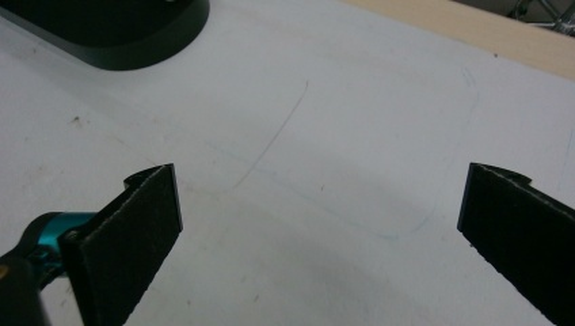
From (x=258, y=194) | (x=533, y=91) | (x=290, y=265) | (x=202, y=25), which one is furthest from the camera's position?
(x=202, y=25)

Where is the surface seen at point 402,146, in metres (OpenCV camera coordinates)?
(0.090, -0.013, 0.232)

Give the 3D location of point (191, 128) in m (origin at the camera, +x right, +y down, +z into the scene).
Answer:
(-0.081, -0.029, 0.251)

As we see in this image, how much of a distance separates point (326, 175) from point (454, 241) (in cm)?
9.8

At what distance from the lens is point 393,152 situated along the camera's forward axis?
229 mm

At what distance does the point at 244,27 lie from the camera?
0.983ft

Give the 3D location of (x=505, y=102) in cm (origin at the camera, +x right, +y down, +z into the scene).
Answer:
(18.1, -5.0, 24.3)

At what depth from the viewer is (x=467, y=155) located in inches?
8.84

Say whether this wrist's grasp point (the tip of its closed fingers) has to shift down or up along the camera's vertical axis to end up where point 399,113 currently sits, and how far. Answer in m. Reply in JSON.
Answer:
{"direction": "up", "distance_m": 0.047}

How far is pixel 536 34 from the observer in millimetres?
265

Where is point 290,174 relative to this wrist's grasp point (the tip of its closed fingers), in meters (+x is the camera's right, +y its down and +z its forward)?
(-0.006, 0.003, 0.115)

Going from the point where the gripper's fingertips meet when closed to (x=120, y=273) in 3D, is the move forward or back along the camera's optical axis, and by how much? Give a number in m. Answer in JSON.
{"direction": "back", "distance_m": 0.048}

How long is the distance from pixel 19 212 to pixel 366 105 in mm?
289

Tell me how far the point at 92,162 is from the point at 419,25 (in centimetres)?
32.3

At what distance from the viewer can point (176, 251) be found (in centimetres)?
20.6

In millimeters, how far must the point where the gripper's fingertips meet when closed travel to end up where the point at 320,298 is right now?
112

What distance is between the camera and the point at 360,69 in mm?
267

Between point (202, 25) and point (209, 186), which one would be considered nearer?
point (209, 186)

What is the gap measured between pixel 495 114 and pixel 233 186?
218mm

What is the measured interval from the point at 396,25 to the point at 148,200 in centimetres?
29.4

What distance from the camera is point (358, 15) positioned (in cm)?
29.7

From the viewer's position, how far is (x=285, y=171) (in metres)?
0.228

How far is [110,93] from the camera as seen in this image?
27.2cm

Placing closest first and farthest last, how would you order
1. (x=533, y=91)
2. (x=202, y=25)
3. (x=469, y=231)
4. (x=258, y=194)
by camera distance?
(x=469, y=231), (x=258, y=194), (x=533, y=91), (x=202, y=25)

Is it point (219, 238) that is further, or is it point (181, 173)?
point (181, 173)

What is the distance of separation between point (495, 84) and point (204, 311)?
0.290 m

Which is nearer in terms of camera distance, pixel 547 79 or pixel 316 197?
pixel 316 197
